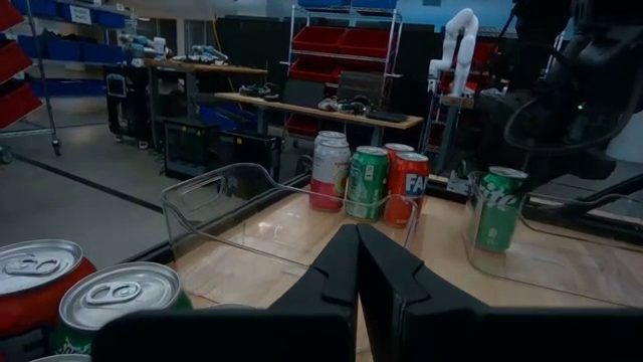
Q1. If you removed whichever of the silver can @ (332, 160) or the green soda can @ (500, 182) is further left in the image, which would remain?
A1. the green soda can

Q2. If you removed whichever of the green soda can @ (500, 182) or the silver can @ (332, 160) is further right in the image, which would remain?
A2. the silver can

